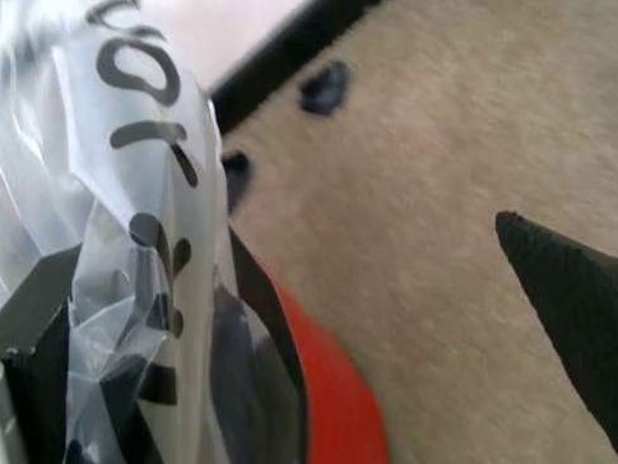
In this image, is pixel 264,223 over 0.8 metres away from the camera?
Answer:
Nope.
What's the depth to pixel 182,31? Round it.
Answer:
0.39 metres.
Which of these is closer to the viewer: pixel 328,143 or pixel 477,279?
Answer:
Pixel 477,279.
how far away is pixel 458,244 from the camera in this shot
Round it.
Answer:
0.33 metres.
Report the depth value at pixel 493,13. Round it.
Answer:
0.37 metres.
